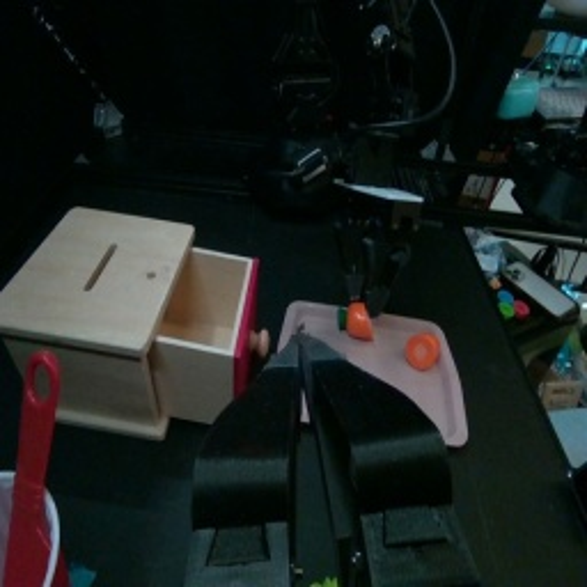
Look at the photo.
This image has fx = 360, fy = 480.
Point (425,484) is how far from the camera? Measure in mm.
71 mm

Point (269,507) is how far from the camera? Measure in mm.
70 mm

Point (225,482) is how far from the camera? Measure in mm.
71 mm

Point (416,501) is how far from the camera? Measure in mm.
71 mm

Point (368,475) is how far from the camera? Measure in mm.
71 mm

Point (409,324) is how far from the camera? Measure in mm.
482 mm

